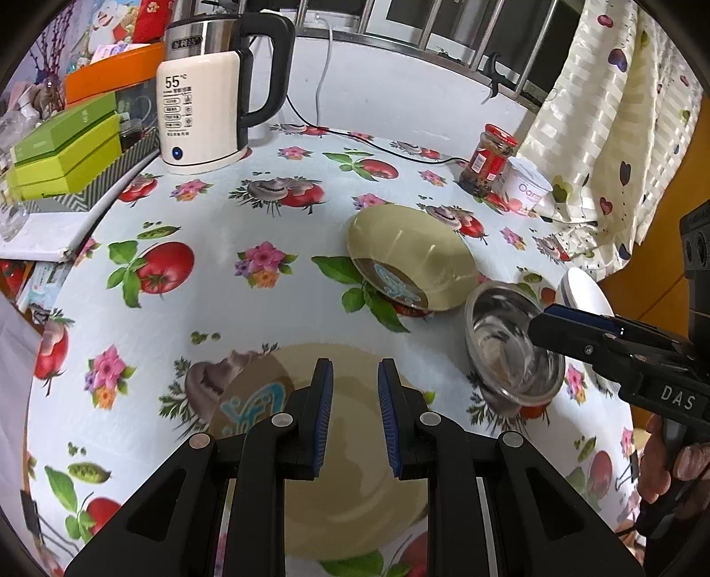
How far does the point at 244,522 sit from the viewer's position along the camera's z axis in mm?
42

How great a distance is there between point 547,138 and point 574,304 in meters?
0.547

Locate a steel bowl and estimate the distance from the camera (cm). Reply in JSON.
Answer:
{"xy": [510, 351], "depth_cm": 25.1}

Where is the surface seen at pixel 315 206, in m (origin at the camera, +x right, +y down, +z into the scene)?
(-0.045, -0.111, 0.315)

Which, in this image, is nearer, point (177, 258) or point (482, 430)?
point (482, 430)

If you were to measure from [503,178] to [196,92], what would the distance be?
21.34 inches

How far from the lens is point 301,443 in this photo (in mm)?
73

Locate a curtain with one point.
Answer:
(621,133)

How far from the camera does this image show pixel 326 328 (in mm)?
224

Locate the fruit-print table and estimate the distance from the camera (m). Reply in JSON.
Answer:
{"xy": [213, 302], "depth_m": 0.214}

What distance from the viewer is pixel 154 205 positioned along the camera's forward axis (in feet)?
0.867

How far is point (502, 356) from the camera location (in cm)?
24.5

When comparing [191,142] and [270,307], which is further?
[191,142]

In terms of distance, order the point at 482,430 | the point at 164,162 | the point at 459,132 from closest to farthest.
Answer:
the point at 482,430 < the point at 164,162 < the point at 459,132

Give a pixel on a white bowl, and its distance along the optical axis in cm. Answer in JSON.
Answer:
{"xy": [586, 293], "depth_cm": 24.2}

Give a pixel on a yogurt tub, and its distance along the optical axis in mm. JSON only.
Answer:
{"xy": [528, 189], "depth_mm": 409}

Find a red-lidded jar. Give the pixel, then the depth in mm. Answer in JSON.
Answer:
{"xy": [486, 160], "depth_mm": 386}

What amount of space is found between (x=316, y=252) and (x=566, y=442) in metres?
0.345

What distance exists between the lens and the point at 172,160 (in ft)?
0.961

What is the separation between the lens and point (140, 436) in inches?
5.33

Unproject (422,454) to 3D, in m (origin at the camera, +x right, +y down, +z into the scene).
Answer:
(0.020, 0.044, 0.067)

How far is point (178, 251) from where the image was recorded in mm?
235

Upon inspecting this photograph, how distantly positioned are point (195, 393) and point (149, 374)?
0.044m
